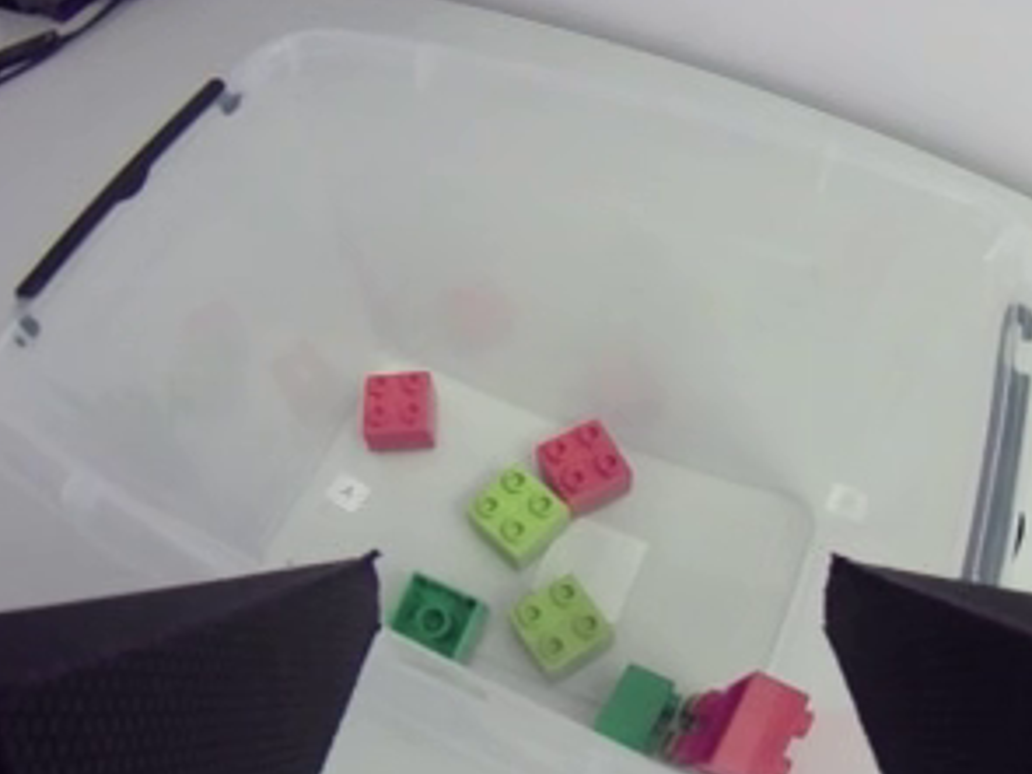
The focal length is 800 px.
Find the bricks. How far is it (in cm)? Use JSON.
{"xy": [519, 509], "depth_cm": 33.2}
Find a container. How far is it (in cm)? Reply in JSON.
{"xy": [575, 99], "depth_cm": 24.5}
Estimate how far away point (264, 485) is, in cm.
33.5
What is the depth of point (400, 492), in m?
0.359
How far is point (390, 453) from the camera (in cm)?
37.0
